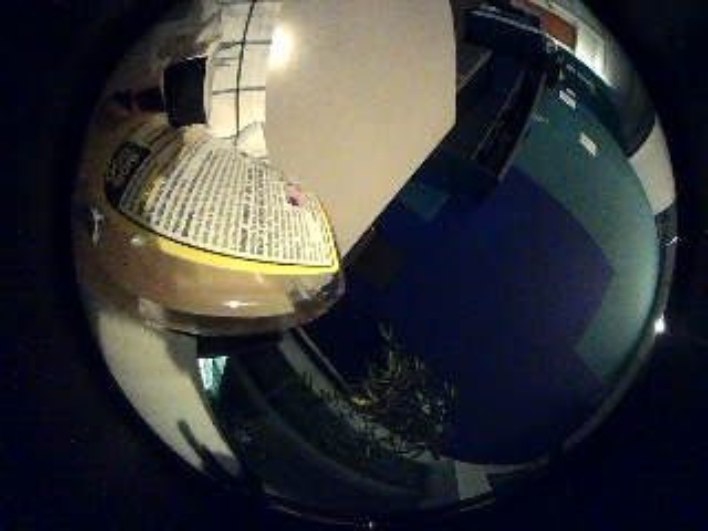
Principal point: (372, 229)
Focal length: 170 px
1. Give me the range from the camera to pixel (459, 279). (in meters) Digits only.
1.27
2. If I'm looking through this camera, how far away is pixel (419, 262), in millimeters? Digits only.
1439
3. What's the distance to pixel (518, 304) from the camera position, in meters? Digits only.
1.01
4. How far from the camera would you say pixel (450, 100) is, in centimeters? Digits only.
47
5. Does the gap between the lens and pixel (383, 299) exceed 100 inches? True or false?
False
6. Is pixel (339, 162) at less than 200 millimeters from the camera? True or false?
False
